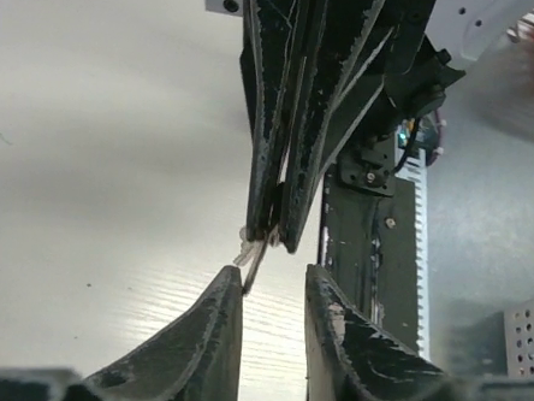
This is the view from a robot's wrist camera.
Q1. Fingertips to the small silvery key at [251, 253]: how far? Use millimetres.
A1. 8 millimetres.

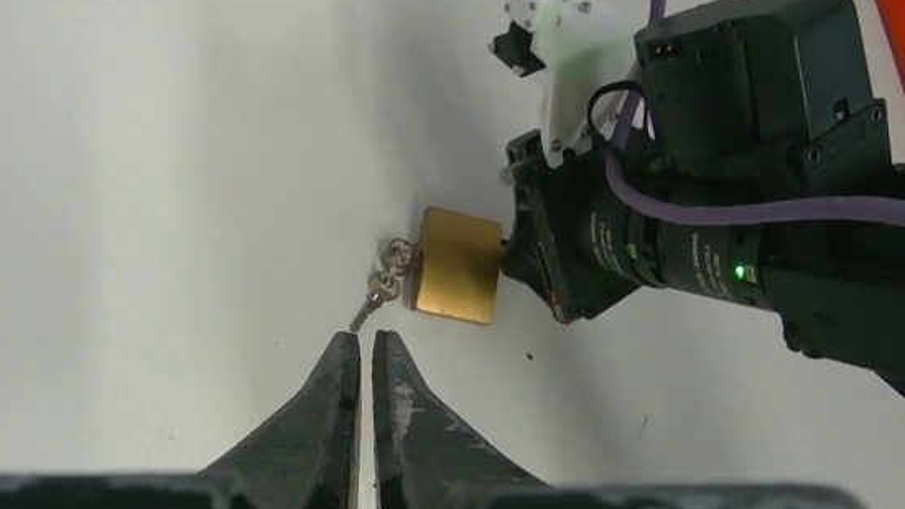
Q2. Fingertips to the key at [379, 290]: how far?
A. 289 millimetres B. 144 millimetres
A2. A

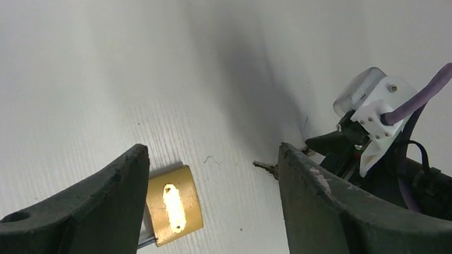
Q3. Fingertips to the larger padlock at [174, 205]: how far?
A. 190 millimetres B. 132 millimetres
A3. A

